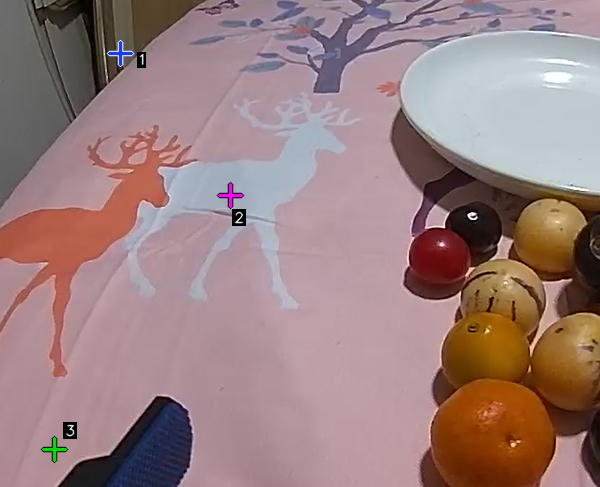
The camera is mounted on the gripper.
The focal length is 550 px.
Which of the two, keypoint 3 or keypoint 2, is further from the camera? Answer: keypoint 2
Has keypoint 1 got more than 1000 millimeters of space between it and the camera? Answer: yes
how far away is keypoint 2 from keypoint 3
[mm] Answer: 203 millimeters
